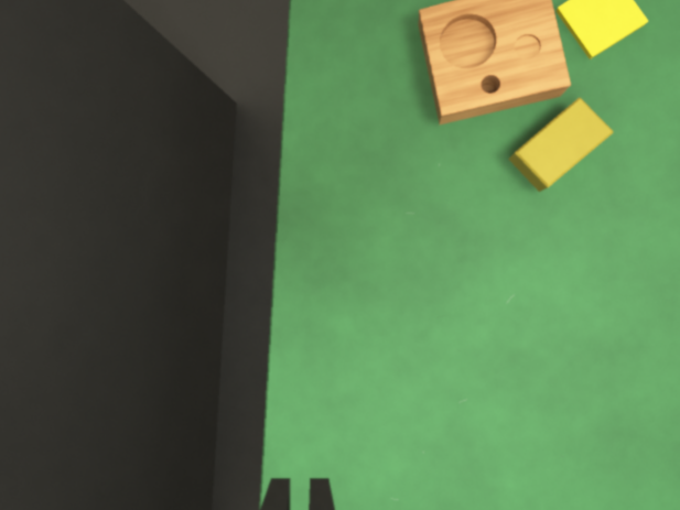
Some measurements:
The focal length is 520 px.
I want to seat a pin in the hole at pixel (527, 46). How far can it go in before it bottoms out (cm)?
Around 0.3 cm

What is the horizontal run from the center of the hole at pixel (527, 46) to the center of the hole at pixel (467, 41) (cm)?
Around 4.3 cm

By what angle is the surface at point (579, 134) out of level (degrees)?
Around 0 deg

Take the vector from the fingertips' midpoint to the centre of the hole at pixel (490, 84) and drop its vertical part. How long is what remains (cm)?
Around 22.7 cm

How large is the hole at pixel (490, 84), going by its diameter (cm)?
Around 1.4 cm

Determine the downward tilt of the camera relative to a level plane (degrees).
Around 82 deg

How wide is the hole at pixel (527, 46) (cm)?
Around 1.9 cm

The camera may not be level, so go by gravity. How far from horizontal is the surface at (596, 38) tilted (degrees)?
Around 0 deg

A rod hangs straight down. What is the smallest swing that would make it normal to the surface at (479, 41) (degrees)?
Around 0 deg

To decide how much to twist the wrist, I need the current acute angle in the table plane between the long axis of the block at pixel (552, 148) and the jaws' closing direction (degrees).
Around 42 deg

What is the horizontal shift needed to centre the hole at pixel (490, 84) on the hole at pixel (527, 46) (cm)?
Around 3.8 cm

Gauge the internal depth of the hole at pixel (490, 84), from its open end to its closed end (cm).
Around 2.2 cm

